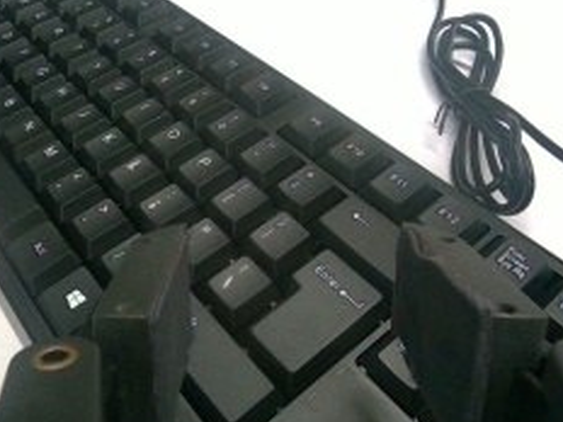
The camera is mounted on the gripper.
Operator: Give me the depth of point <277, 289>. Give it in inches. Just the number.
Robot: 5.8
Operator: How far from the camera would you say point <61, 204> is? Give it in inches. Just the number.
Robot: 6.5
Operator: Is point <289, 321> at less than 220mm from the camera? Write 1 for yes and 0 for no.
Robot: 1
